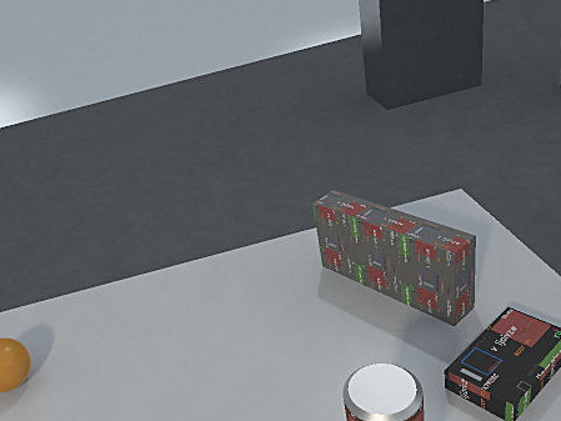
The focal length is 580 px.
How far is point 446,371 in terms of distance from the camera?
0.535 metres

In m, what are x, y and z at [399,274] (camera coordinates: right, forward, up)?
(0.130, 0.640, -0.070)

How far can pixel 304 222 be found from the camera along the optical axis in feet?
8.540

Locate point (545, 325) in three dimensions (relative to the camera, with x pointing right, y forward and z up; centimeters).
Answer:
(25.2, 56.5, -11.0)

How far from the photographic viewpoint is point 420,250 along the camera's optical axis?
59.9cm

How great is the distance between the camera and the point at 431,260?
1.948 ft

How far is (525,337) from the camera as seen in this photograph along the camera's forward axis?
0.555 metres

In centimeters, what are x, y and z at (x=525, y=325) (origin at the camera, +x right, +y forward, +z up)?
(23.5, 56.9, -11.1)

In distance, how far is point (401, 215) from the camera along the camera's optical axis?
0.639 meters

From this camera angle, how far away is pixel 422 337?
609 millimetres

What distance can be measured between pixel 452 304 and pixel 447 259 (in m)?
0.055

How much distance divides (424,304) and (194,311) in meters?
0.273

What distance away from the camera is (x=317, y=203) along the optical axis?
2.272 ft

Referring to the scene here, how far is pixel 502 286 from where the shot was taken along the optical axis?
0.658 m

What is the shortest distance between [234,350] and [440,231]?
0.837 ft
